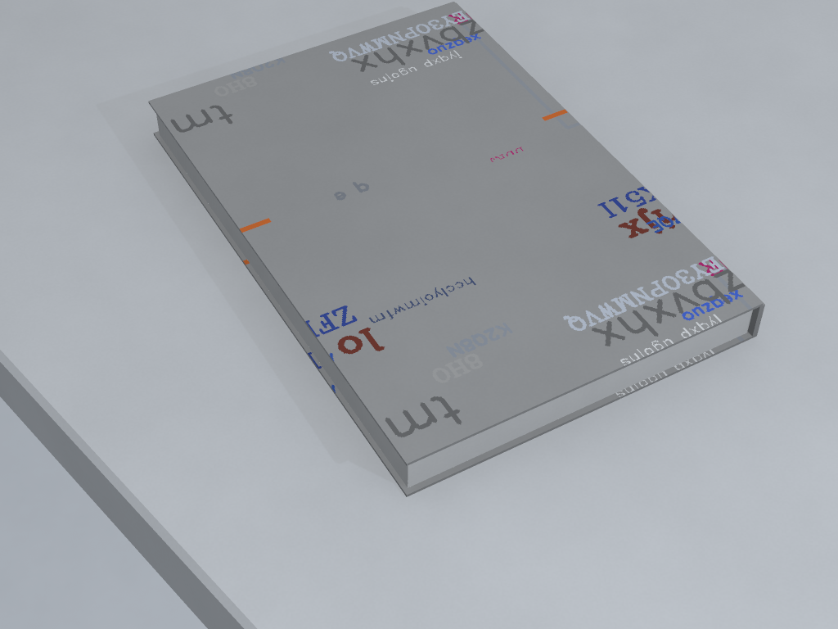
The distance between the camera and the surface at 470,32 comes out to 54 centimetres.
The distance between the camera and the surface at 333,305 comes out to 44 centimetres.
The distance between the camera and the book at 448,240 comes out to 46 centimetres.
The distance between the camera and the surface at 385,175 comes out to 48 centimetres.
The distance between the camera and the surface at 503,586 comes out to 39 centimetres.
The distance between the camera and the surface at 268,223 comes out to 46 centimetres.
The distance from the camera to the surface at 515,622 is 38 centimetres.
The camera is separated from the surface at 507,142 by 49 centimetres.
